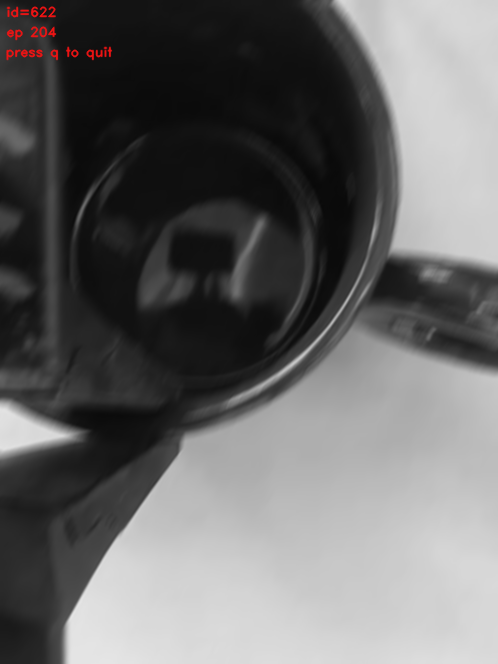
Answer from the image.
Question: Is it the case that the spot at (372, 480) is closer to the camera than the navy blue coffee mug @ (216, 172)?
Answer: No.

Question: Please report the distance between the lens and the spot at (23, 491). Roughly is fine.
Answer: 6 cm.

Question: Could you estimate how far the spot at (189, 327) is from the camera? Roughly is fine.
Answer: 13 cm.

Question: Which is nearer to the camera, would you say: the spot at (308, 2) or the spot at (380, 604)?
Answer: The spot at (308, 2).

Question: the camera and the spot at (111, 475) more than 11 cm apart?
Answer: No.

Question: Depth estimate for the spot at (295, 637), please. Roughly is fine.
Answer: 17 cm.

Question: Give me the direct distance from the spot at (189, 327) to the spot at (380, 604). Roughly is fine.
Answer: 13 cm.

